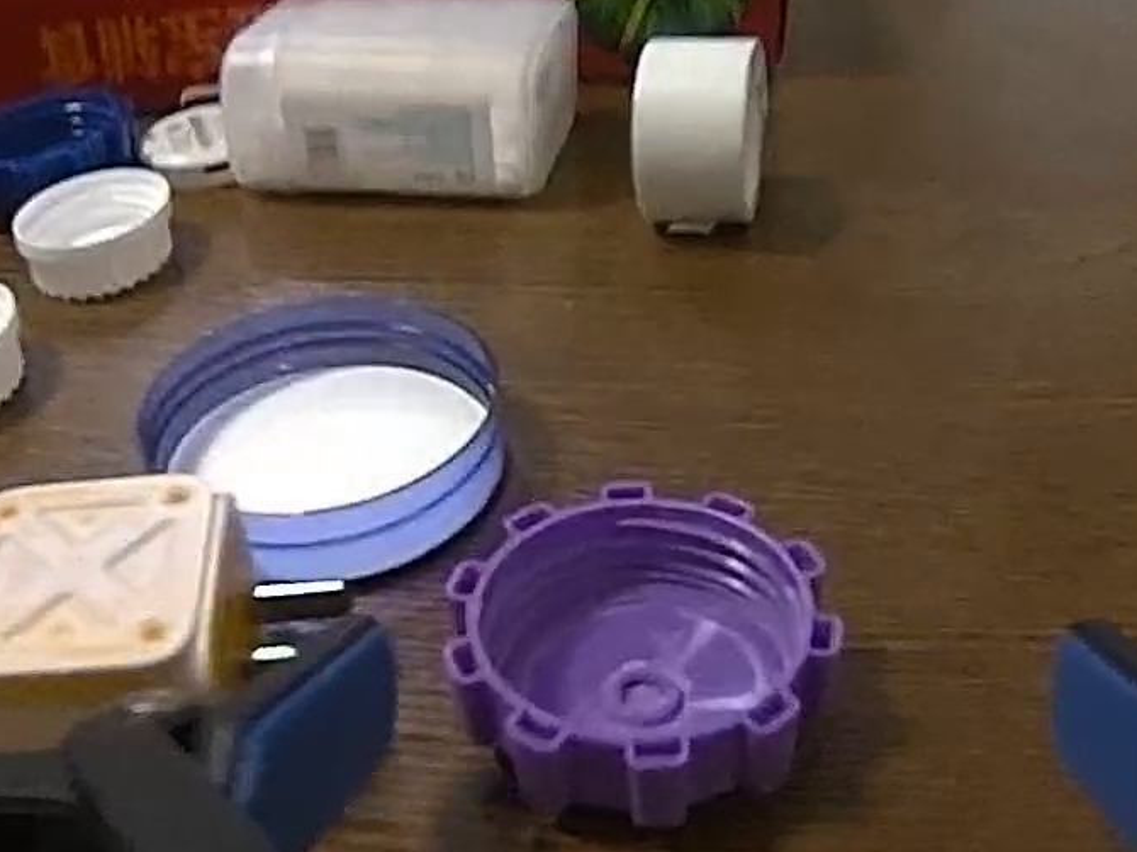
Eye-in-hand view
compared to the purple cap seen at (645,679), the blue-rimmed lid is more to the left in this shot.
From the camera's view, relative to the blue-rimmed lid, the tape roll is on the right.
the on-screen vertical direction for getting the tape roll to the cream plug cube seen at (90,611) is down
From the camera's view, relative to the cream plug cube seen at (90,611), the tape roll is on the right.
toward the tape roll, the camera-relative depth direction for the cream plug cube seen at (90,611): farther
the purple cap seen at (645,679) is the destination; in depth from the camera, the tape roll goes closer
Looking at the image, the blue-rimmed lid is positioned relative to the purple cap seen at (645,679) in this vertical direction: up.
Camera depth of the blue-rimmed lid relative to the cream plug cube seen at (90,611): farther.
